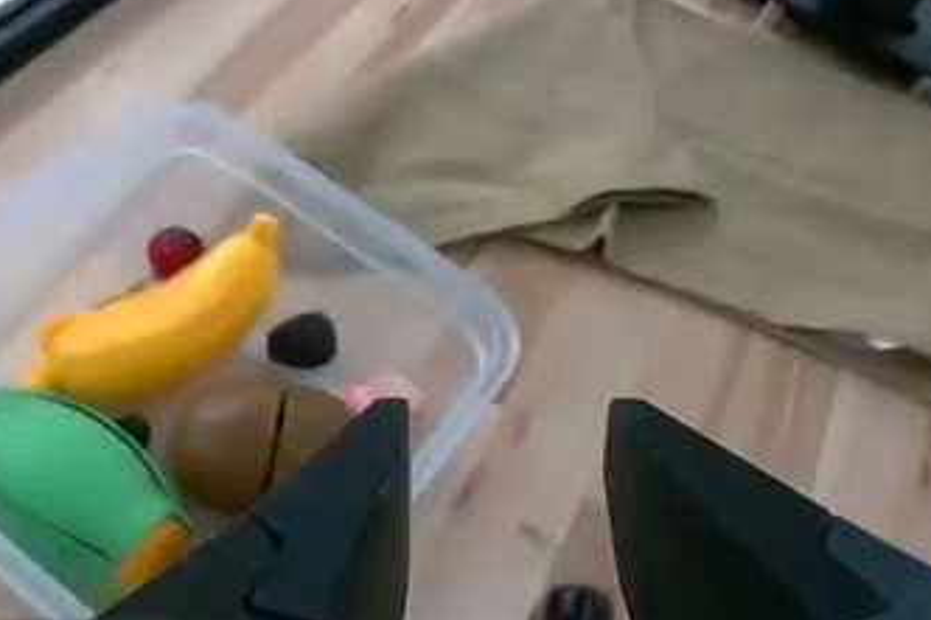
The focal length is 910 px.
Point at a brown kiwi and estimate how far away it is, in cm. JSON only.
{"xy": [253, 441], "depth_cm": 29.2}
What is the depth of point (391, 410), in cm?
10.1
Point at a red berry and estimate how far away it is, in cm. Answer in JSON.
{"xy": [178, 251], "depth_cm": 35.9}
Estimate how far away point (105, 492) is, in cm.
27.5
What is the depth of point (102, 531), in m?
0.269
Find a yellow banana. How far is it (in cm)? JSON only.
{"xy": [161, 318], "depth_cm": 32.1}
